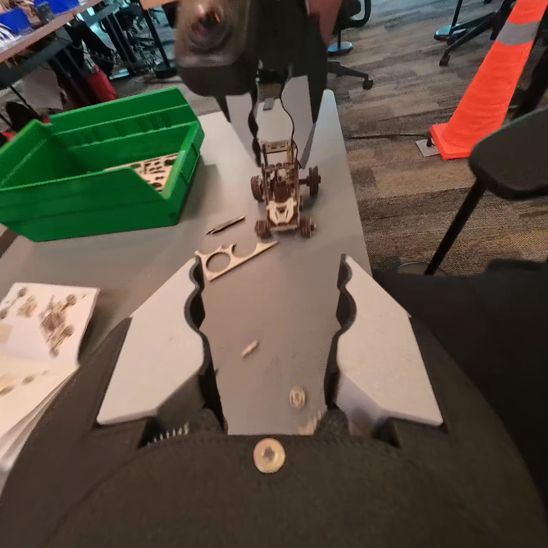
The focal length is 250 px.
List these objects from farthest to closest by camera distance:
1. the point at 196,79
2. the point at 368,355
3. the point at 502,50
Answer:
the point at 502,50 > the point at 196,79 > the point at 368,355

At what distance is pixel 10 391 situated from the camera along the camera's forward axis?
9.22 inches

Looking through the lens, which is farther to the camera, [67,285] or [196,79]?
[67,285]

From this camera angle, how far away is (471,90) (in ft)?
3.892

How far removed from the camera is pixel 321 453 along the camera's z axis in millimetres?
48

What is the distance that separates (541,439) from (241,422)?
211mm

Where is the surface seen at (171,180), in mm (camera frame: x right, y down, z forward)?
(-141, -126, 344)

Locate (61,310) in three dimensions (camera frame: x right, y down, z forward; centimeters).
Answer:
(-24.5, 4.3, 28.4)

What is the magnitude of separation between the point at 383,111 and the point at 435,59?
0.812 meters

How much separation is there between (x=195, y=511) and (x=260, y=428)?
181 millimetres

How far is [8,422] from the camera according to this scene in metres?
0.211

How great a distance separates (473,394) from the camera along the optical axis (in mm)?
63

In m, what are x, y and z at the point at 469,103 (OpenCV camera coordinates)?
(0.915, -0.791, 1.209)

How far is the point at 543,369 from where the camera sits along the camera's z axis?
18.8 cm

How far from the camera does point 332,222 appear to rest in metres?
0.313

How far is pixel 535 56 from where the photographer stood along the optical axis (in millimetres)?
1716

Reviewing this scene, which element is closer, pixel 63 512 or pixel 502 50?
pixel 63 512

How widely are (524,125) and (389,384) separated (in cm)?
26.9

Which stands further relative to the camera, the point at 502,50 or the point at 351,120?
the point at 351,120

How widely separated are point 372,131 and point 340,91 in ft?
2.143

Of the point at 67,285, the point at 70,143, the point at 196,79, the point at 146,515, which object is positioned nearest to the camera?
the point at 146,515

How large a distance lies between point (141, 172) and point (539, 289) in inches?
21.52

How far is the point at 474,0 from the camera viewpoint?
2.422 metres
